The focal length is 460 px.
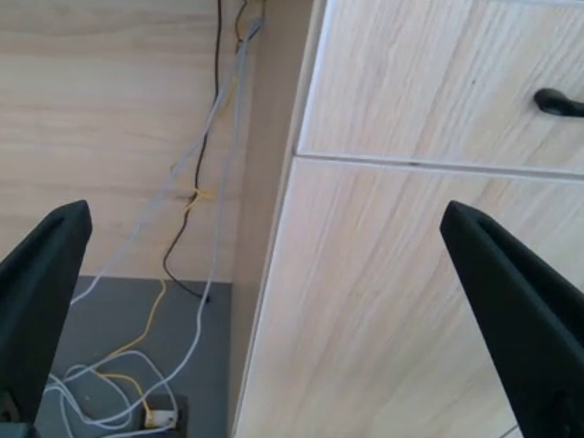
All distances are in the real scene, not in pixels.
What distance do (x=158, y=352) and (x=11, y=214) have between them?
481mm

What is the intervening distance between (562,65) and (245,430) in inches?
24.28

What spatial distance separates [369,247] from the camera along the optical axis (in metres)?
0.41

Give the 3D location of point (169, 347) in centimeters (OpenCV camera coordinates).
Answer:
(-29.7, 31.6, 112.5)

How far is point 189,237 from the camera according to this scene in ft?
3.75

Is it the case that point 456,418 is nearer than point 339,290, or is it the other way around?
point 339,290

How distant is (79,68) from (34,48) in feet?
0.26

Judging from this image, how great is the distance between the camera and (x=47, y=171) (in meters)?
0.99

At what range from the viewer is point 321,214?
0.38 meters

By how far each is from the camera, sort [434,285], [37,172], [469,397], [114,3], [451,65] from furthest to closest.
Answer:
1. [37,172]
2. [114,3]
3. [469,397]
4. [434,285]
5. [451,65]

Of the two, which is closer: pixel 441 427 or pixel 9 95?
pixel 441 427

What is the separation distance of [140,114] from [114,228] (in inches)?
13.16

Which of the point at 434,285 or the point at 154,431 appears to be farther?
the point at 154,431

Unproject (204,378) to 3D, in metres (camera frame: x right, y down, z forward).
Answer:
(-0.205, 0.377, 1.092)

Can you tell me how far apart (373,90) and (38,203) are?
982mm

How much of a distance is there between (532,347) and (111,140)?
3.142ft

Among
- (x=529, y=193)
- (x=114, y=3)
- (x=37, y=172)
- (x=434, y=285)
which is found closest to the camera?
(x=529, y=193)

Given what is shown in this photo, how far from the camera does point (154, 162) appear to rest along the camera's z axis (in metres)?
0.98

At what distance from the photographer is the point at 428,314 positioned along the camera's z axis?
486 millimetres

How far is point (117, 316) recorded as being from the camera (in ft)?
3.80

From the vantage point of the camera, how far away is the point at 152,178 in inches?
40.00

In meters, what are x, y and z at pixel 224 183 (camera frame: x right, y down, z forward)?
(-0.147, -0.070, 1.029)

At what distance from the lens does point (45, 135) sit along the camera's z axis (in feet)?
3.06
